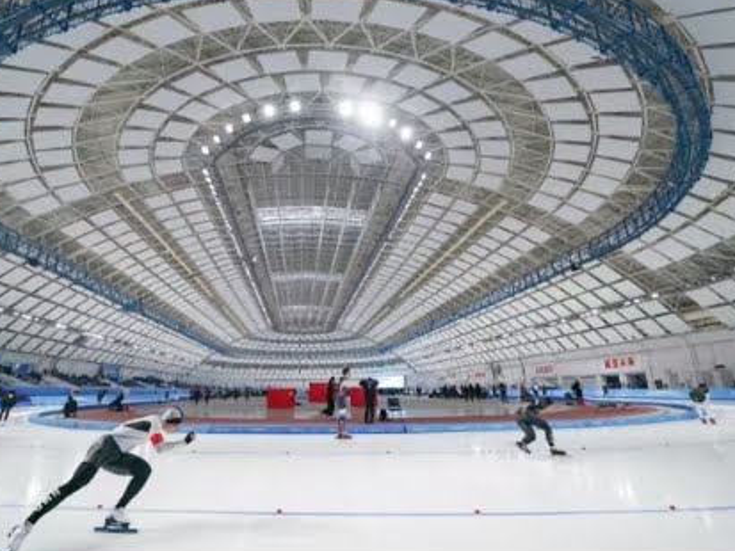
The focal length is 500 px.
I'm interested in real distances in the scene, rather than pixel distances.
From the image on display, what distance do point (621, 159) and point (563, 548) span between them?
20.0 m

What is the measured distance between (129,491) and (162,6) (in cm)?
1330

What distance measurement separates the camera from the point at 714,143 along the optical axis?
20056 mm

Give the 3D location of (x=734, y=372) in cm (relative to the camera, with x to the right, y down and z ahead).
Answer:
(2604, 675, 3983)

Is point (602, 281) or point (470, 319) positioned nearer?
point (602, 281)

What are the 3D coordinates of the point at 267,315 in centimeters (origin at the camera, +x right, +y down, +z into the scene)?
(-1346, 515, 6558)

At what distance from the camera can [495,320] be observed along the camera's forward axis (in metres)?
55.2

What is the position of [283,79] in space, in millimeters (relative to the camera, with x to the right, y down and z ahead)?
(-3184, -7382, 17938)

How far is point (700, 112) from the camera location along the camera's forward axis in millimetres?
15355

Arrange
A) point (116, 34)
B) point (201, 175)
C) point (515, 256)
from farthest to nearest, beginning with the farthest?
point (515, 256) → point (201, 175) → point (116, 34)

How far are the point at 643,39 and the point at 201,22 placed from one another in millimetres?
11876

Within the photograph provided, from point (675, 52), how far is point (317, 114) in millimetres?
12616

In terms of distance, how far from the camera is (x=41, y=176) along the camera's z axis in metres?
20.9

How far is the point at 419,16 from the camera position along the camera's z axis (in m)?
14.5

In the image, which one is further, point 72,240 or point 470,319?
point 470,319

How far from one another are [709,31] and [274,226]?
2716 cm

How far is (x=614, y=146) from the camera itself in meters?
20.6

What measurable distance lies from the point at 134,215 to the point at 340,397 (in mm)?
19520

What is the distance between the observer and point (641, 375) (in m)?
47.9

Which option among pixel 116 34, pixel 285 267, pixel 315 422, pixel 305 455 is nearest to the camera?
pixel 305 455

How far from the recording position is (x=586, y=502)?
6723 millimetres

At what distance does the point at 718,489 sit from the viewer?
24.5ft

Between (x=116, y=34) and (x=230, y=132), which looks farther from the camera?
(x=230, y=132)
